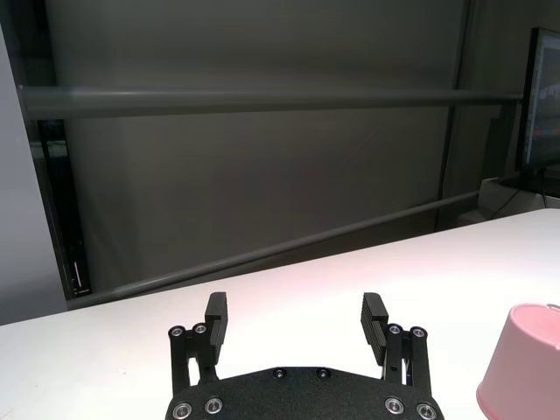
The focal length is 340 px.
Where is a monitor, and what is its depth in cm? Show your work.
Location: (539, 127)
Endpoints: (538, 28), (538, 169)
Span in the image = 169 − 28 = 141 px
Actual span ≈ 37.7 cm
Depth = focal length × actual span / span in the image = 340 × 37.7 / 141 = 90.9 cm
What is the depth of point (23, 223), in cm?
38.8
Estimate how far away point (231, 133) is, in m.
0.878
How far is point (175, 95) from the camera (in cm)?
57.8
